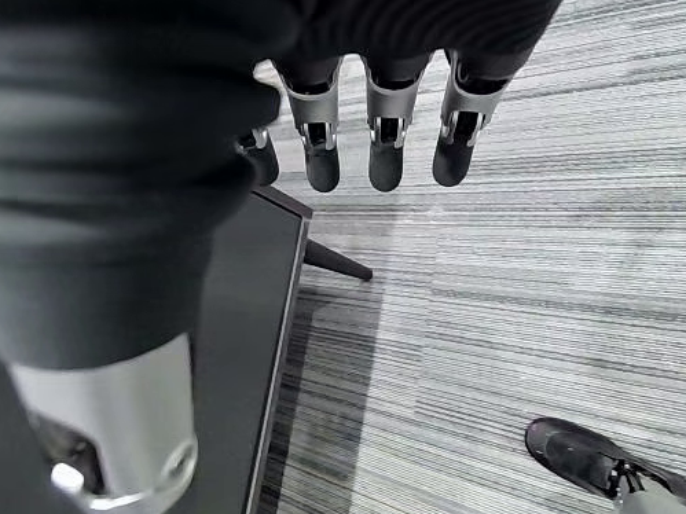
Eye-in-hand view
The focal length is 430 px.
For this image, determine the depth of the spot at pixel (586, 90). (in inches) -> I'd say 25.4 in.
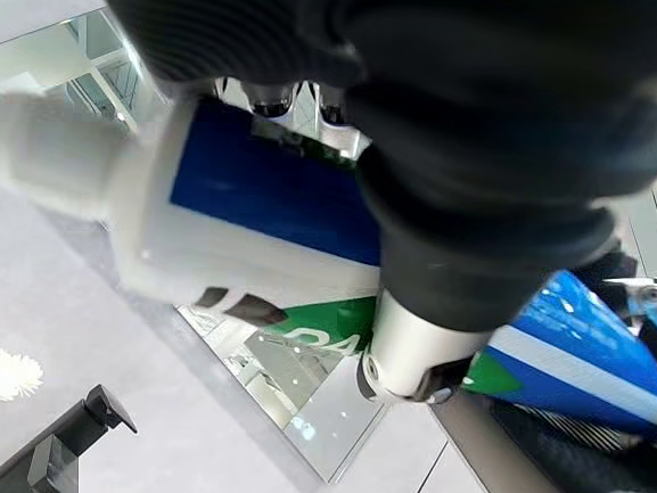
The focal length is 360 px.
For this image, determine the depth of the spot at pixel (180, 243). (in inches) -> I'd say 2.9 in.
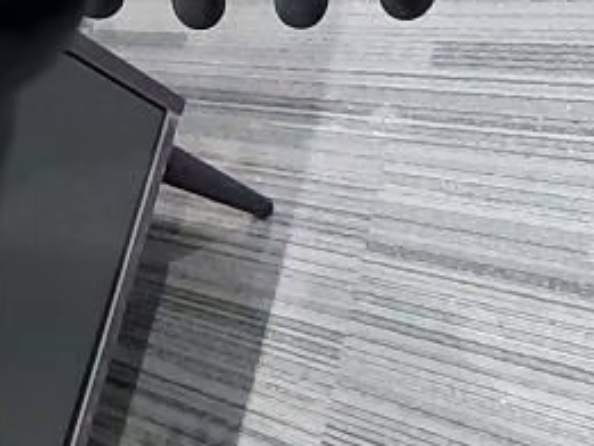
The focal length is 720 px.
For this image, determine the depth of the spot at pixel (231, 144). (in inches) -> I'd say 32.3 in.
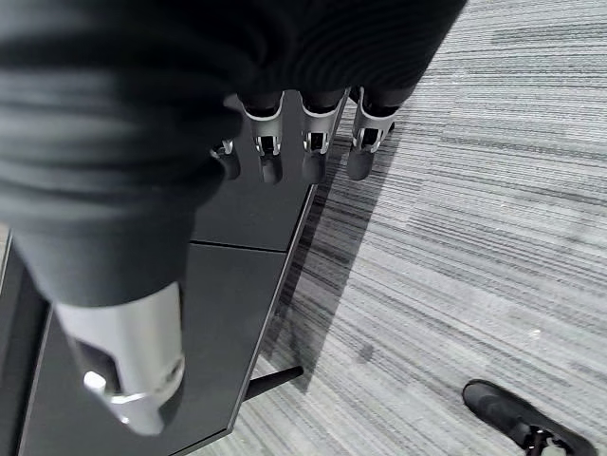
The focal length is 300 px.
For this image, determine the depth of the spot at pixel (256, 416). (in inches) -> I'd say 33.6 in.
